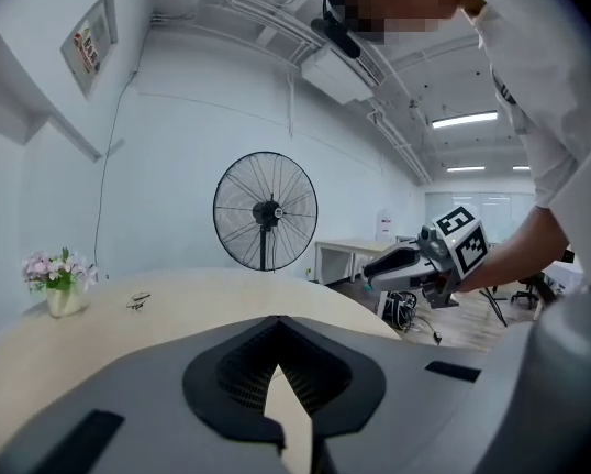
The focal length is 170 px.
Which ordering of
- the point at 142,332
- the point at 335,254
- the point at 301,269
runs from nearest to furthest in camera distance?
the point at 142,332 → the point at 301,269 → the point at 335,254

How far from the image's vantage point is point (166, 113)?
102.6cm

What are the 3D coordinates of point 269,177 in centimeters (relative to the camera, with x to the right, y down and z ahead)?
(-16.7, -39.5, 105.0)

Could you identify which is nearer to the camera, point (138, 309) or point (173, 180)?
point (138, 309)

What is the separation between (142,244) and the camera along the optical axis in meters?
1.061

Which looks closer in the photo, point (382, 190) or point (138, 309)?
point (138, 309)

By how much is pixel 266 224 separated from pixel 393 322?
163.5 centimetres

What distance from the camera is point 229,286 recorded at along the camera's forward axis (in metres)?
0.590

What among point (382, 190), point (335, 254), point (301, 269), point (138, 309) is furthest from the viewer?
point (382, 190)

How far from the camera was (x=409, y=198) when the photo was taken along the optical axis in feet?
16.091

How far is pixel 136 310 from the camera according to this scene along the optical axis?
0.317 m

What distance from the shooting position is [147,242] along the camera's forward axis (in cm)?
109.2

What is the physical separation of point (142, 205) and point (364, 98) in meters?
3.135

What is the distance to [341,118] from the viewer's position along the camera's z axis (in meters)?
2.484

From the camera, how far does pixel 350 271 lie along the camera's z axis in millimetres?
2955

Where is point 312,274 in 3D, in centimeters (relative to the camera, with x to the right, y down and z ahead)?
(24.4, 52.7, 231.5)

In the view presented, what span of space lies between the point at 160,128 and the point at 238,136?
77.3cm

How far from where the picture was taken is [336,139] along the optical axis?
244.1 centimetres

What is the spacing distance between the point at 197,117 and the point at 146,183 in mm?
797

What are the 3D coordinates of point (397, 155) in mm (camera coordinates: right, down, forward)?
(2935, -2272, 4120)

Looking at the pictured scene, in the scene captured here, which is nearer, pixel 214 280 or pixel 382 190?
pixel 214 280

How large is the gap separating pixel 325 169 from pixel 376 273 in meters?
2.320

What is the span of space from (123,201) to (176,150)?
25.52 inches
